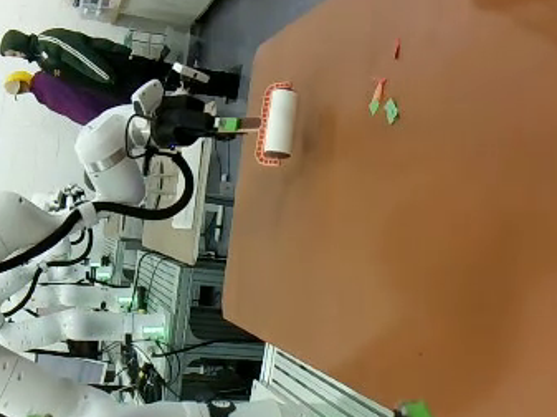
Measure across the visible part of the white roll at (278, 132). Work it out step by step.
Actual size ≈ 11.1 cm
Opposite edges: (276, 158), (283, 90)
Size in pixels = √((283 − 276)² + (158 − 90)²) = 68 px
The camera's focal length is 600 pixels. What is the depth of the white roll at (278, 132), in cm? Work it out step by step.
Distance from the camera = focal length × actual size ÷ size in pixels = 600 × 11.1 ÷ 68 = 97.9 cm
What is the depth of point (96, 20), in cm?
432.0
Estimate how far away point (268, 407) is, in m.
1.119
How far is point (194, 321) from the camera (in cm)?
217.4
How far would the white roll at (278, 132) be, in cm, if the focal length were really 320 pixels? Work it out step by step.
Distance from the camera = focal length × actual size ÷ size in pixels = 320 × 11.1 ÷ 68 = 52.2 cm
